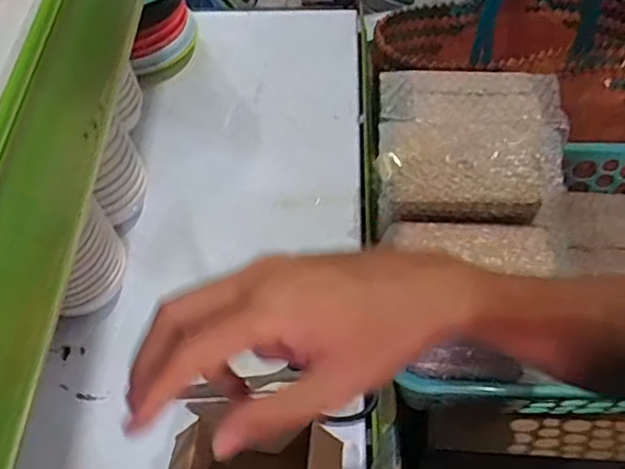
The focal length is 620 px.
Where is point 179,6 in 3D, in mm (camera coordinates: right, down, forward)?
(-150, -260, 746)

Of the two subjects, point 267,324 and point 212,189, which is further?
point 212,189

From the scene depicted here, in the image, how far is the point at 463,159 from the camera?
54.0cm

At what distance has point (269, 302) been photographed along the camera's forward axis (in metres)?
0.256

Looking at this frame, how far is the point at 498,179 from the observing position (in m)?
0.530

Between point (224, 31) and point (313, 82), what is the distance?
137 mm

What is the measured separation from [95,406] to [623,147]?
64.7 centimetres

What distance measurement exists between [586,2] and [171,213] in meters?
0.693

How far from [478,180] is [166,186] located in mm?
299

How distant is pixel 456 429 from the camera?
0.694 metres

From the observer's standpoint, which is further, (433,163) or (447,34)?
(447,34)

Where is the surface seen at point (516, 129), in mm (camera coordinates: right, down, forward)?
(185, -95, 561)

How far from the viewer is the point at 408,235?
544 millimetres

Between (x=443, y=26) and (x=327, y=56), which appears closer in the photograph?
(x=327, y=56)

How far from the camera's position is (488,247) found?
527 millimetres

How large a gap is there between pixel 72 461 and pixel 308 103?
42.1 centimetres

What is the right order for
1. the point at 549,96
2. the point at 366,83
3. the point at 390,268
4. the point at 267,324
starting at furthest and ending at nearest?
the point at 366,83, the point at 549,96, the point at 390,268, the point at 267,324

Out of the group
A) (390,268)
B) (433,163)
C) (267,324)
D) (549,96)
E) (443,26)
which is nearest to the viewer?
(267,324)

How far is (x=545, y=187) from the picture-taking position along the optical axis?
20.64 inches

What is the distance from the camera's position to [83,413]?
1.659ft

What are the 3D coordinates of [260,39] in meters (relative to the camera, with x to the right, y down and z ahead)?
(-0.060, -0.229, 0.760)

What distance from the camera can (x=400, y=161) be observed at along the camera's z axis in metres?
0.538

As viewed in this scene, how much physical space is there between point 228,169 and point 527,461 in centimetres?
45.5
